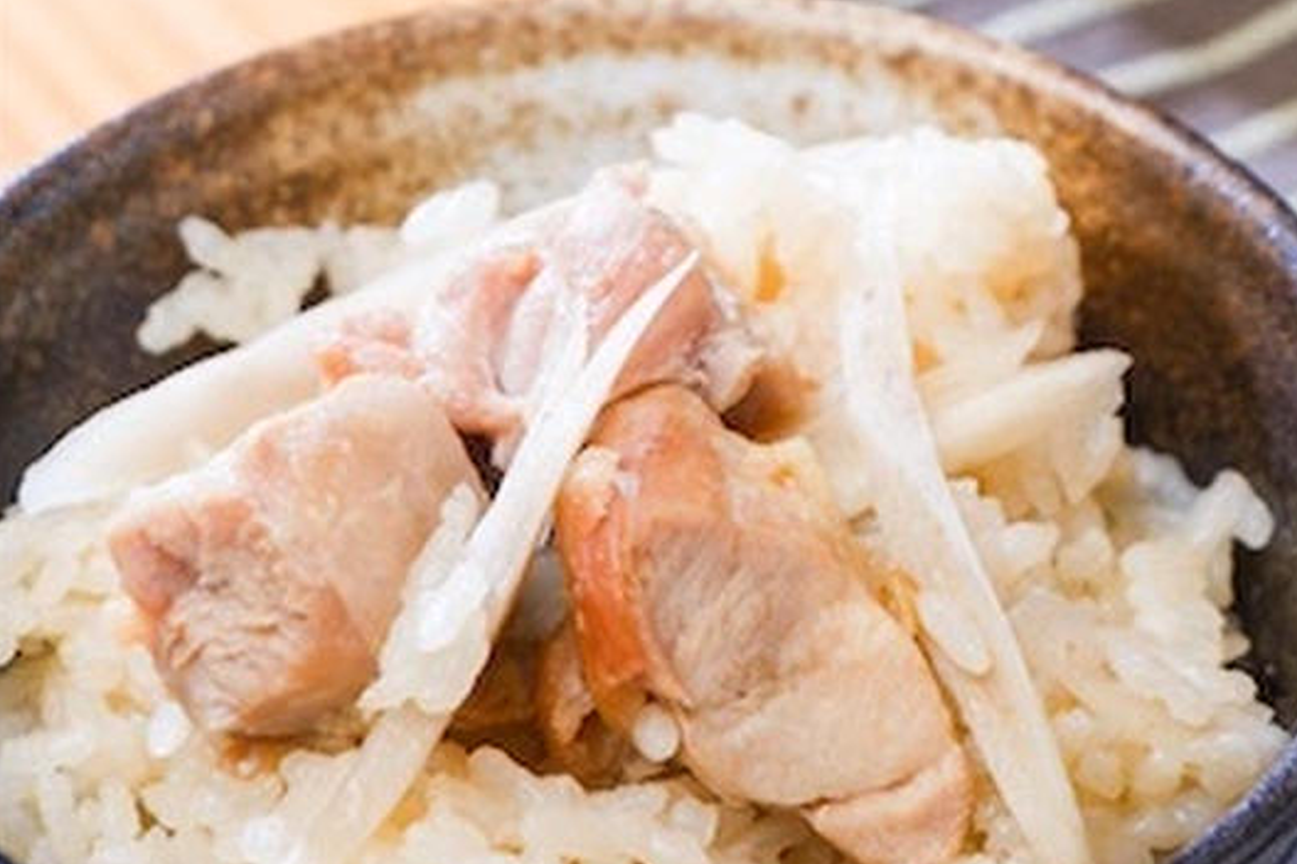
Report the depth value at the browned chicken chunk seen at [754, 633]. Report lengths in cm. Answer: 31.5
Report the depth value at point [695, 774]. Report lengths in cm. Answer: 32.0
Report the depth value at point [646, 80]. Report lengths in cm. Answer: 37.1
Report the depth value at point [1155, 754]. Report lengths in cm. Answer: 32.7
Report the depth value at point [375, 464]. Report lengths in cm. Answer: 31.7
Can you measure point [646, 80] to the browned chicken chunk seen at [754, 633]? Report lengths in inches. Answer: 2.8
